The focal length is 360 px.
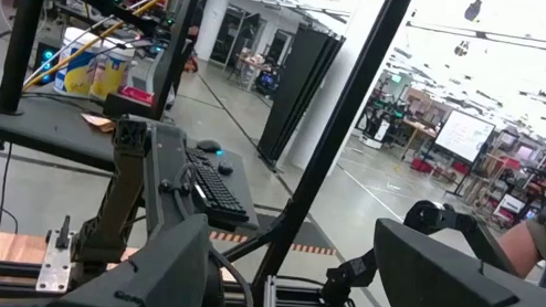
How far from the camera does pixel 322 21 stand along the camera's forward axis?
16.521 ft

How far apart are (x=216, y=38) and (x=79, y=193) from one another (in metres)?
3.690

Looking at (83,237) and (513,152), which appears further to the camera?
(513,152)

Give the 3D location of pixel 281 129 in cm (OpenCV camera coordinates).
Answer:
(8.6, -26.0, 400.7)

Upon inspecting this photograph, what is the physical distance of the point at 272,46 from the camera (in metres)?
5.338

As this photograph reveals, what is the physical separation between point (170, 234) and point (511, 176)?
5599 millimetres

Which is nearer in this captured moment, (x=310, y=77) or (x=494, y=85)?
(x=310, y=77)

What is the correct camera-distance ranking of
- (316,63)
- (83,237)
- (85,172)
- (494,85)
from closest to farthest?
1. (83,237)
2. (85,172)
3. (316,63)
4. (494,85)

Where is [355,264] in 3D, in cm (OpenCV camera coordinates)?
(20.4, 27.7, 88.2)

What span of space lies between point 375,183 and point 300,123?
1500 mm

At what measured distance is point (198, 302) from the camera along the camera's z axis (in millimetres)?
91

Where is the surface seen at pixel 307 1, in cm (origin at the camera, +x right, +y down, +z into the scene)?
(46.9, -207.4, 499.4)

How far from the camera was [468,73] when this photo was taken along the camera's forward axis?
485.3cm

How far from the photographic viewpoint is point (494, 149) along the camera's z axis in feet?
15.892

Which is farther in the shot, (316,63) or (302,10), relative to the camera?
(302,10)

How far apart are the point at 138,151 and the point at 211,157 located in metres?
0.887

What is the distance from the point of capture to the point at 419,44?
5145 millimetres

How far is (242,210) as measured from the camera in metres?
1.045

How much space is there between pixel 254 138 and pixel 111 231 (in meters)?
4.078

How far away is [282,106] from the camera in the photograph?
402.1cm

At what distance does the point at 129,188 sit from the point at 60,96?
77.7 cm

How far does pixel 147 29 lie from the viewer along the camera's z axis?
108.4 cm

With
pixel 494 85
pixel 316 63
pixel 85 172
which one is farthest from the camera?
pixel 494 85
